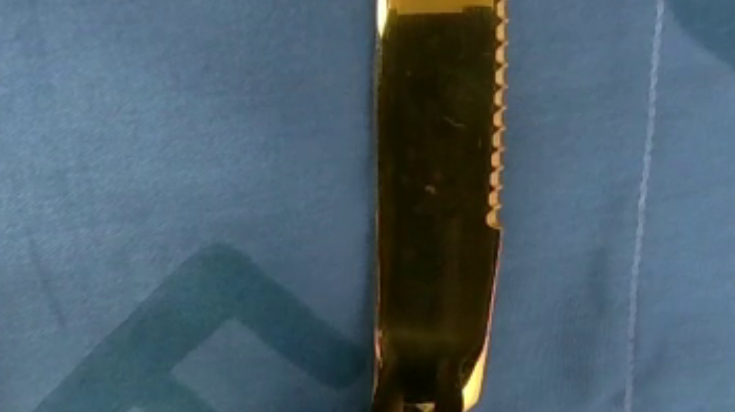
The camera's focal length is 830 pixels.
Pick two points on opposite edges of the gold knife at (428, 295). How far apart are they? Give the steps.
Physical size: about 1.8 cm
Edge pixels: (377, 294), (492, 298)
Size in pixels = sqrt((492 - 377)^2 + (298 - 294)^2) = 115 px
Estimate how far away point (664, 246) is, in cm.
14.9
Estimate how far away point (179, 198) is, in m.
0.12
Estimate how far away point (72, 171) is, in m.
0.11
